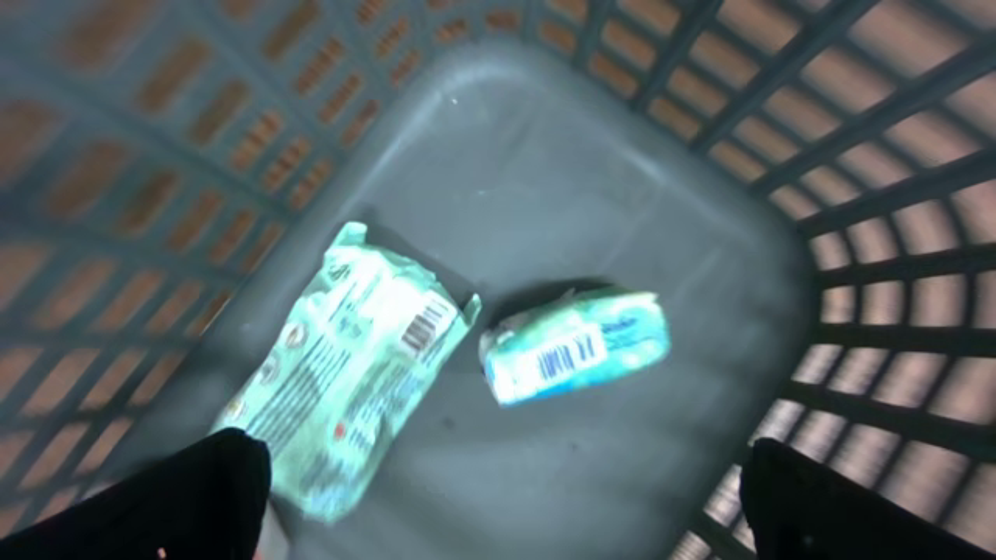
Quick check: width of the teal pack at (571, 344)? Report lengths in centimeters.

3.6 cm

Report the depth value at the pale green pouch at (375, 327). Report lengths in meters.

0.225 m

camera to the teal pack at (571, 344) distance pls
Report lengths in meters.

0.202 m

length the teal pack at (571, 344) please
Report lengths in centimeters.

7.5 cm

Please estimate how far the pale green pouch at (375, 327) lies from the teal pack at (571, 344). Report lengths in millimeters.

87 mm

